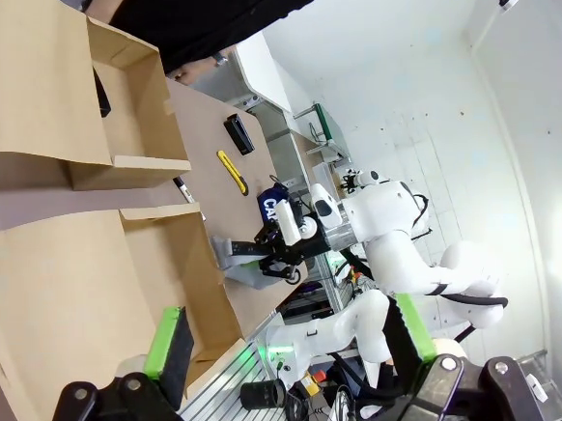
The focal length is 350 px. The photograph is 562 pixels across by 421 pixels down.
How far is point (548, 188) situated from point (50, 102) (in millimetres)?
3298

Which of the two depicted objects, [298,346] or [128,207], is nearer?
[128,207]

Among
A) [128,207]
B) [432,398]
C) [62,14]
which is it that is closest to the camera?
[432,398]

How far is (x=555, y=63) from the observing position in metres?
1.836

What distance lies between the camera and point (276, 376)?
100.0 cm

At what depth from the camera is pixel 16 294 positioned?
0.782 ft

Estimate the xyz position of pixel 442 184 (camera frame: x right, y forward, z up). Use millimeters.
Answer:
(1534, 3080, 248)

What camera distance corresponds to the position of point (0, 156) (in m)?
0.314

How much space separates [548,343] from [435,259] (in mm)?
1632

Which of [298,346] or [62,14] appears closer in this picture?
[62,14]

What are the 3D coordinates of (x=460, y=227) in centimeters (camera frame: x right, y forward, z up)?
(170.1, 302.8, -15.2)

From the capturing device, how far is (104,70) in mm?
528

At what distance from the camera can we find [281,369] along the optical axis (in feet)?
3.282

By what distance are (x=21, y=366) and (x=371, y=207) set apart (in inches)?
22.36

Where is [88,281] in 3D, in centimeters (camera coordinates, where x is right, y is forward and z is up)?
(-19.4, 31.2, -7.1)

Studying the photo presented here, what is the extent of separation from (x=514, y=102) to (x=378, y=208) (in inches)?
114.79

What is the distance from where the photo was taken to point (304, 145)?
2140 millimetres

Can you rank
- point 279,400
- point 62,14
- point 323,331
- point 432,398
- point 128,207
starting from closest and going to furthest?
point 432,398 < point 62,14 < point 128,207 < point 279,400 < point 323,331

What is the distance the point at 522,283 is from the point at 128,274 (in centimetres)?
356.6

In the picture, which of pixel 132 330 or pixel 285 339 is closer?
pixel 132 330

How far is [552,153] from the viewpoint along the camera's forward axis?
2217mm

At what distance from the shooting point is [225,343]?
0.550 metres

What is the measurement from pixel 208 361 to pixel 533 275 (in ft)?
11.323
